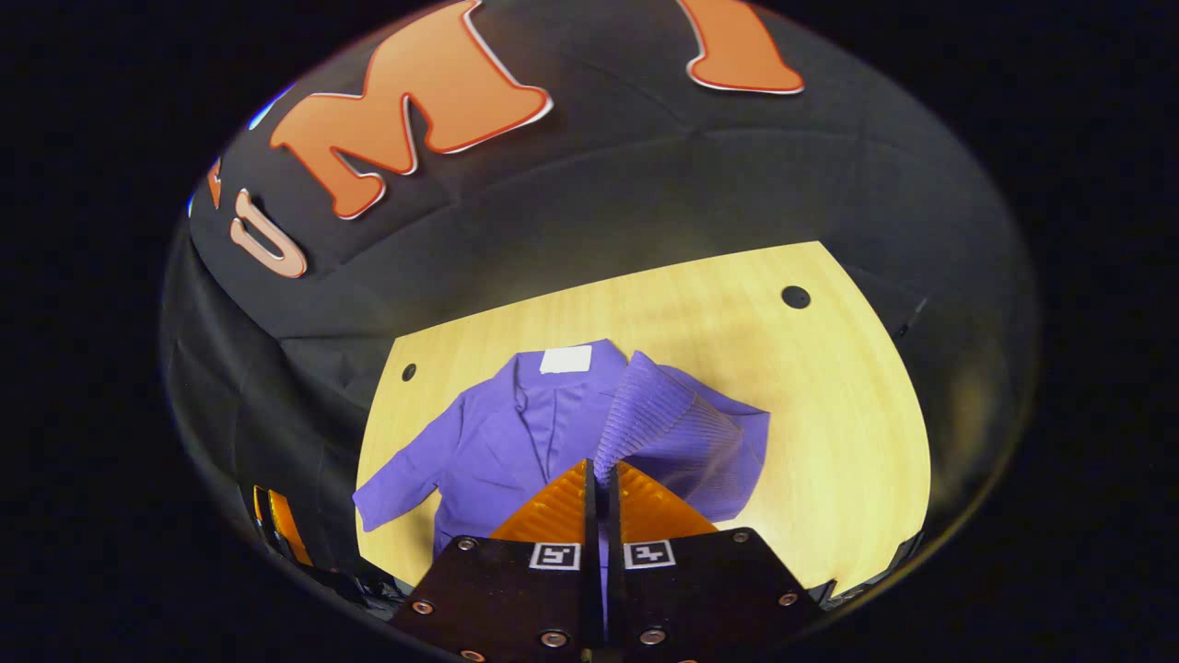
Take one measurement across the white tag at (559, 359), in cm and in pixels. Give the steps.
Real size ~ 8.5 cm
Endpoints: (542, 361), (591, 358)
Size in the image = sqrt((591 - 542)**2 + (361 - 358)**2) = 49 px
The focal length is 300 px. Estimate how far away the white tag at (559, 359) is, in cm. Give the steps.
Depth = focal length * real size / size in the image = 300 * 8.5 / 49 = 52.0 cm
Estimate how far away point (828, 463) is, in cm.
26.8
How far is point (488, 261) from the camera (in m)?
0.484
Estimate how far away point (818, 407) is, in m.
0.323
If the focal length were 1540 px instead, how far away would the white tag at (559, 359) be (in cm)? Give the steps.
Depth = focal length * real size / size in the image = 1540 * 8.5 / 49 = 267.1 cm
